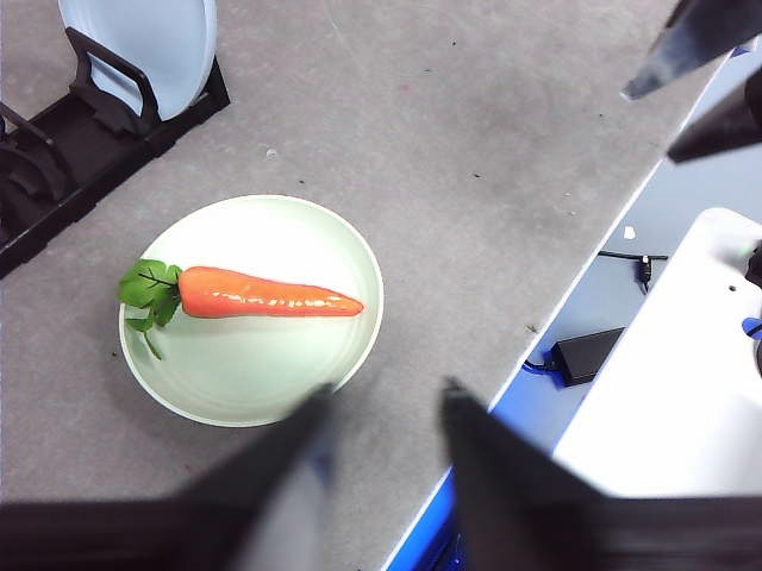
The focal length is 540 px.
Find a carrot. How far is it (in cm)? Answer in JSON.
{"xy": [212, 292], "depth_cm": 40.7}
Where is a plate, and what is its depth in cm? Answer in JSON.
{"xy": [231, 371], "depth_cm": 41.0}
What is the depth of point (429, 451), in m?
0.391
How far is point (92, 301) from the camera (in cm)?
45.0
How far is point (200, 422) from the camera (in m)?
0.403
